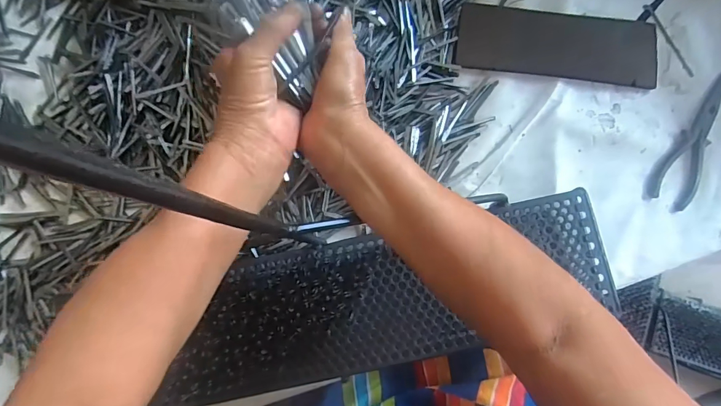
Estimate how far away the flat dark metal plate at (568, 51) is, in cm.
53.9
